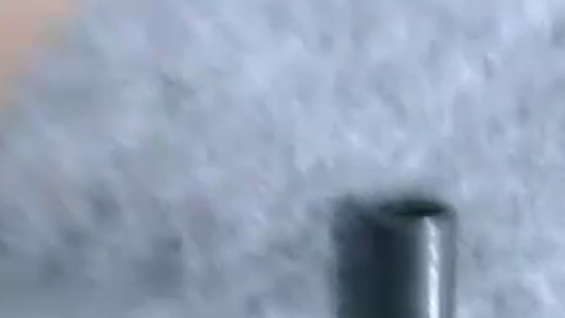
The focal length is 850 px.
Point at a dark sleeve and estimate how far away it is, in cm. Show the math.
Location: (405, 281)
Edges: (370, 286), (454, 286)
Span in the image = 454 - 370 = 84 px
True span ≈ 1.8 cm
Depth = focal length × true span / span in the image = 850 × 1.8 / 84 = 18.2 cm
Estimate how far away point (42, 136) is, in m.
0.179
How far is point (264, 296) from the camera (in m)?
0.189
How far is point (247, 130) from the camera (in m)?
0.177
